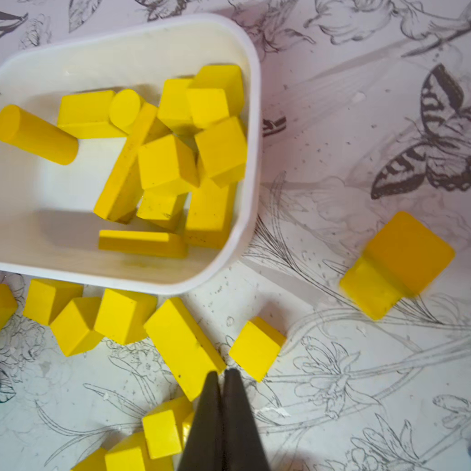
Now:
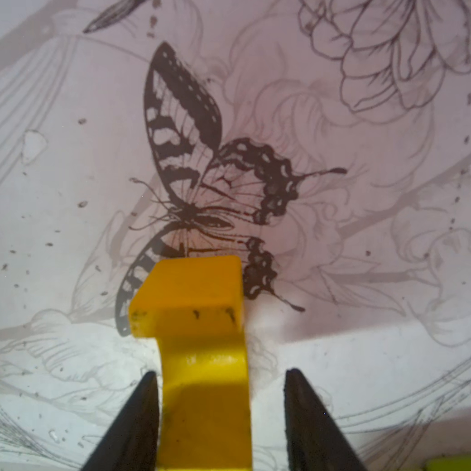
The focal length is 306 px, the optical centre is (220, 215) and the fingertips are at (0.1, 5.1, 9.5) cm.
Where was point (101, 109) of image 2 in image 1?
[399, 87]
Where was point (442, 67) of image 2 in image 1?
out of view
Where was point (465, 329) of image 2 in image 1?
out of view
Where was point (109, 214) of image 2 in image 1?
[387, 133]
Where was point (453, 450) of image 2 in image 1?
out of view
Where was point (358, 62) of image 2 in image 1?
out of view
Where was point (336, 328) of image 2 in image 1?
out of view
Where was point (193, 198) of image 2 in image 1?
[438, 131]
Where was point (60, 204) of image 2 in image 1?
[361, 125]
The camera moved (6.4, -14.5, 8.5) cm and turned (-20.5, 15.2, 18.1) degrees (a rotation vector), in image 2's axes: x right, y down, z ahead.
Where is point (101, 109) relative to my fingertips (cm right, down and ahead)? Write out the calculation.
Match in image 1: (399, 87)
Lens distortion: small, but non-square pixels can throw off triangulation
Depth ≈ 9.4 cm
Right of the camera ≈ -3.7 cm
Down from the camera ≈ -3.0 cm
From the fingertips = (right, down, depth) - fingertips = (-3.7, -3.0, 9.4) - (0.1, 5.1, 9.5) = (-3.8, -8.1, -0.1) cm
Between the fingers? no
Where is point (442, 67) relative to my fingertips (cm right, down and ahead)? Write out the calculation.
Match in image 1: out of view, so can't triangulate
Depth ≈ 8.5 cm
Right of the camera ≈ 6.2 cm
Down from the camera ≈ -3.8 cm
From the fingertips = (right, down, depth) - fingertips = (6.2, -3.8, 8.5) - (0.1, 5.1, 9.5) = (6.1, -8.9, -1.0) cm
Between the fingers? no
